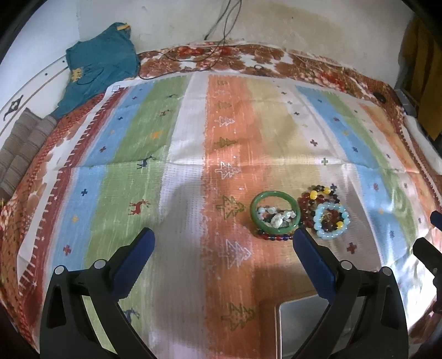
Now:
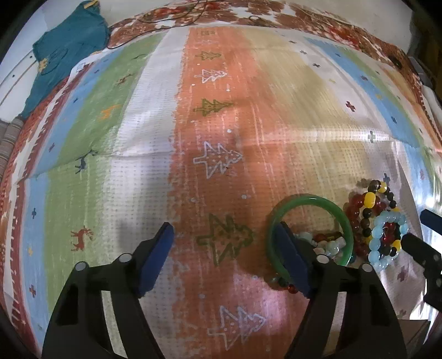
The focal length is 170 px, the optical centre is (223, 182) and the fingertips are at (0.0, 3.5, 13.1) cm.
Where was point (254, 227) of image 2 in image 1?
[244, 203]
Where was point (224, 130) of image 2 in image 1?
[232, 156]
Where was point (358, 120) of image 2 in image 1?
[316, 151]
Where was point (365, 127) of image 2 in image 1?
[320, 156]
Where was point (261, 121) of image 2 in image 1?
[252, 152]
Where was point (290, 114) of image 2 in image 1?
[269, 149]
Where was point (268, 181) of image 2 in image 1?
[253, 183]
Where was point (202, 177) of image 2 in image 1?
[219, 178]
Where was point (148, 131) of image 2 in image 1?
[188, 151]
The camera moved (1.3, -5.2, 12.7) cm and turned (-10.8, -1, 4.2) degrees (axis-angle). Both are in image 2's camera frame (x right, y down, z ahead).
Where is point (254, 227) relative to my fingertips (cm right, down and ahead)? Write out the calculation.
In image 1: (244, 203)
Lens distortion: small
Without the rotation = (244, 203) rotated by (10.8, 1, -4.2) degrees = (247, 169)
Parallax in y = 169 - 227 = -58 px
Pixels from centre = 169 - 182 = -13 px
Depth = (focal length * move down - pixels from centre * move ahead) / parallax = (170 * (-5.2) - (-13) * 12.7) / (-58) = (-884 - (-165.1)) / (-58) = -718.9 / (-58) = 12.4 cm
Right of the camera = (x - centre x) * depth / focal length = (254 - 223) * 12.4 / 170 = 2.3 cm
Down from the camera = (y - centre y) * depth / focal length = (227 - 182) * 12.4 / 170 = 3.3 cm
From the fingertips = (right, down, depth) - fingertips = (2.3, 3.3, 12.4) - (0.0, 3.5, 13.1) = (2.3, -0.2, -0.7) cm
Between the fingers? maybe
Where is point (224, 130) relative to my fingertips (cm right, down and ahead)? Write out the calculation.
In image 1: (232, 156)
Lens distortion: small
Without the rotation = (232, 156) rotated by (10.8, 1, -4.2) degrees = (232, 121)
Parallax in y = 121 - 130 = -9 px, too small to triangulate
Estimated depth ~ 15.6 cm
Right of the camera = (x - centre x) * depth / focal length = (224 - 223) * 15.6 / 170 = 0.1 cm
Down from the camera = (y - centre y) * depth / focal length = (130 - 182) * 15.6 / 170 = -4.8 cm
From the fingertips = (right, down, depth) - fingertips = (0.1, -4.8, 15.6) - (0.0, 3.5, 13.1) = (0.1, -8.3, 2.5) cm
Between the fingers? no
